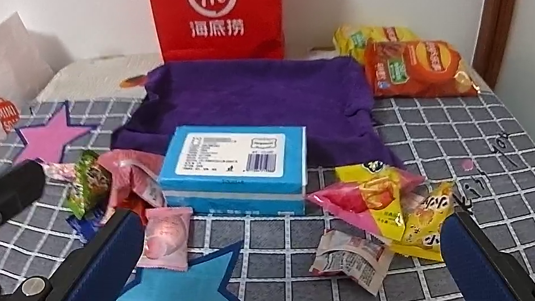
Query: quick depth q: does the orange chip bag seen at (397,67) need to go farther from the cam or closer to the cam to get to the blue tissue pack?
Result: closer
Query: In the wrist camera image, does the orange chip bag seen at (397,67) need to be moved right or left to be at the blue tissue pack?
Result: left
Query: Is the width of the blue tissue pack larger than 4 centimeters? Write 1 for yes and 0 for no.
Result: 1
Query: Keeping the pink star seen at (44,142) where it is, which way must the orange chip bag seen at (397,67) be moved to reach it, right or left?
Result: left
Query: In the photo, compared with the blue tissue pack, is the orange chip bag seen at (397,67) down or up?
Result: up
